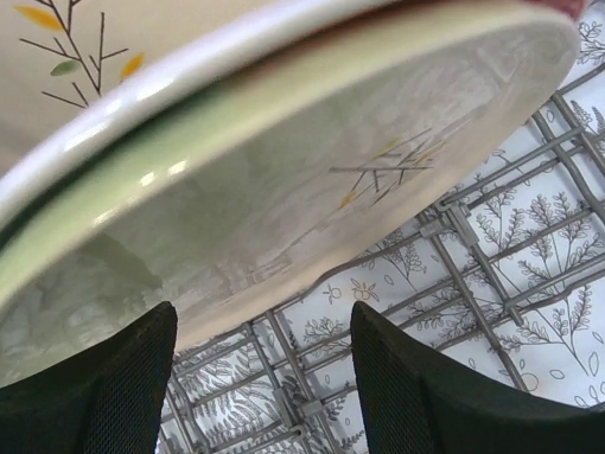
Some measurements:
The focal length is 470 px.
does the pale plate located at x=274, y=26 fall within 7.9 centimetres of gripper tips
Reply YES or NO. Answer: NO.
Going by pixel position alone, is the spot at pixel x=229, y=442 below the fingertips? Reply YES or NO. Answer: YES.
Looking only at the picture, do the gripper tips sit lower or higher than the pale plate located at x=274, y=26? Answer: Lower.
